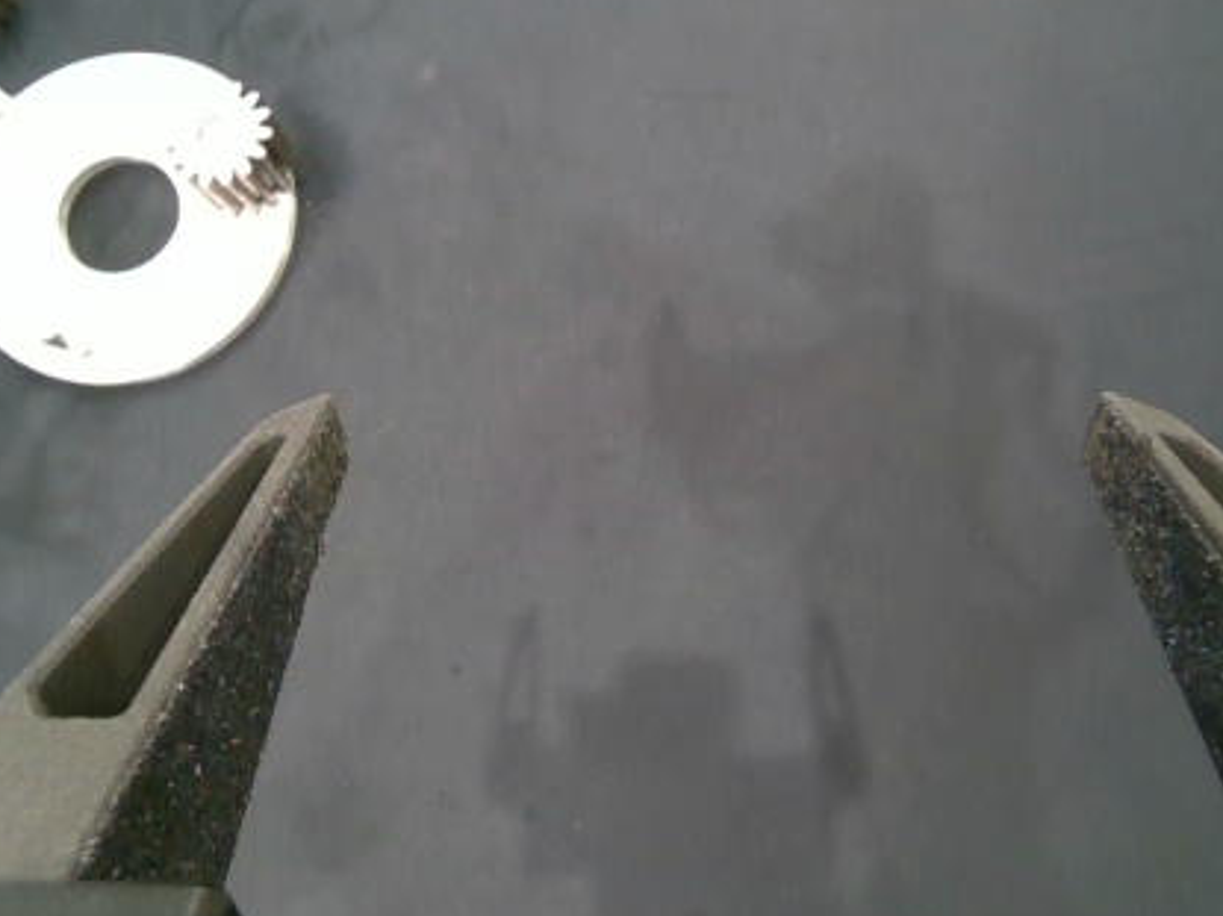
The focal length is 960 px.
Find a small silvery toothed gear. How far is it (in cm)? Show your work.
Position in the image: (231, 157)
Edge pixels: (205, 120), (275, 196)
Span in pixels = √((275 - 205)² + (196 - 120)²) = 103 px
True span ≈ 3.9 cm
Depth = focal length × true span / span in pixels = 960 × 3.9 / 103 = 36.3 cm
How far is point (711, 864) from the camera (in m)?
0.336
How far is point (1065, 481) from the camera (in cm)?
35.6
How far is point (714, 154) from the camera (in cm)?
38.5
